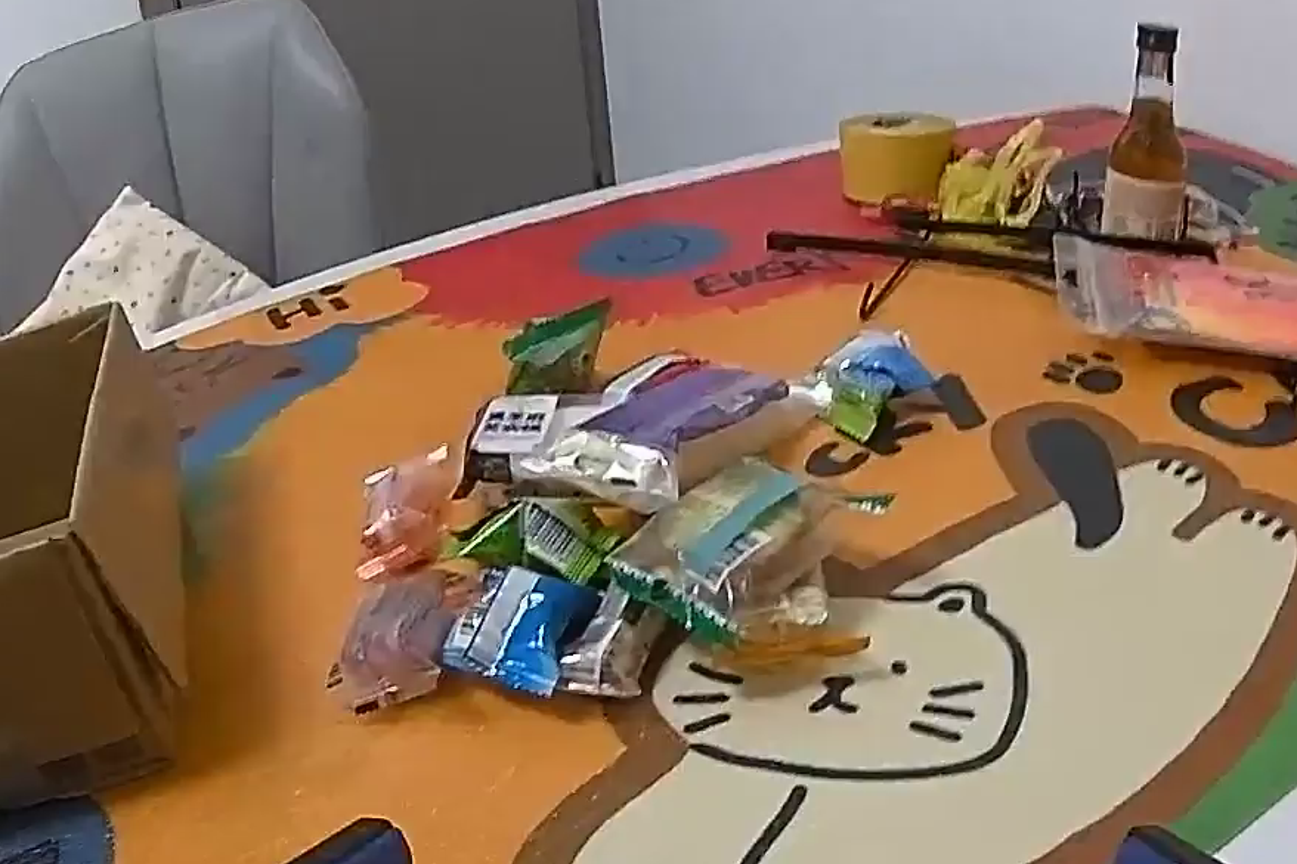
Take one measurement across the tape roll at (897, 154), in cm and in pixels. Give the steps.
Actual size ≈ 7.5 cm
Edge pixels: (839, 159), (952, 159)
Apparent size = 952 − 839 = 113 px
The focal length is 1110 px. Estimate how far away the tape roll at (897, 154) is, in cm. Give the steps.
Depth = focal length × actual size ÷ apparent size = 1110 × 7.5 ÷ 113 = 73.7 cm
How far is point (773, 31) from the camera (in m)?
1.499
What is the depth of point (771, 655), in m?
0.360
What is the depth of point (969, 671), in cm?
36.2
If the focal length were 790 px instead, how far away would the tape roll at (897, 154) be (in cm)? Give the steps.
Depth = focal length × actual size ÷ apparent size = 790 × 7.5 ÷ 113 = 52.4 cm
